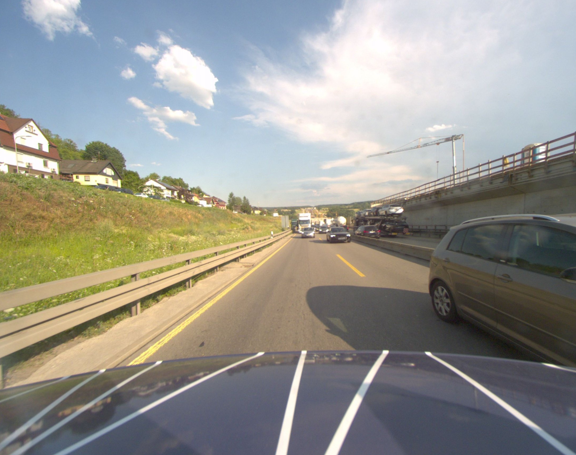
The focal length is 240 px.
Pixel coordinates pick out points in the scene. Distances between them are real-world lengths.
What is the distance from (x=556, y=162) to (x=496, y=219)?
711 centimetres

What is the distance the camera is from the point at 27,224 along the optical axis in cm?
1404

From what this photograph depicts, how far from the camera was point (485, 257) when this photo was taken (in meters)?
3.14

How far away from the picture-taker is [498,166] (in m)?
18.0

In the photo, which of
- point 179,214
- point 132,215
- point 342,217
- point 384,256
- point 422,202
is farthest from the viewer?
point 342,217

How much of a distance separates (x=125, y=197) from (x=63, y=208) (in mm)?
14542

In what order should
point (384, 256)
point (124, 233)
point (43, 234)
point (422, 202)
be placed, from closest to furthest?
point (384, 256)
point (43, 234)
point (124, 233)
point (422, 202)

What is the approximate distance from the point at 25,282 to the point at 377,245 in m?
16.4

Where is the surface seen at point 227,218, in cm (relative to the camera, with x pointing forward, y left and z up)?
(7067, 1675, 250)

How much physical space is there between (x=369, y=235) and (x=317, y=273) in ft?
50.4

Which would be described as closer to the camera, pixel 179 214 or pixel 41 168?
pixel 179 214

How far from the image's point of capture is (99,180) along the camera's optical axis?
60.4m

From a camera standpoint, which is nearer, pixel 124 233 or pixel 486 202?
pixel 124 233

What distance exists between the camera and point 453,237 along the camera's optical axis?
3.46 meters

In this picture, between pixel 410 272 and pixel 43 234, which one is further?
pixel 43 234

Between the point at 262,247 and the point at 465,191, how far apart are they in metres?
20.5

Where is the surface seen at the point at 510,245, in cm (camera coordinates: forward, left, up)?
(257, -255, -20)

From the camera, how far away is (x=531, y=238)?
258cm

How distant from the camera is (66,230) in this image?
49.9 feet

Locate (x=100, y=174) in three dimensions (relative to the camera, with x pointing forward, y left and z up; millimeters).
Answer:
(60521, 43915, 12315)

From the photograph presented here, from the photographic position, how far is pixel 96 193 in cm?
2474

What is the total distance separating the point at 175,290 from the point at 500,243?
5674 millimetres

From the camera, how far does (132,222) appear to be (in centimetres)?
2315
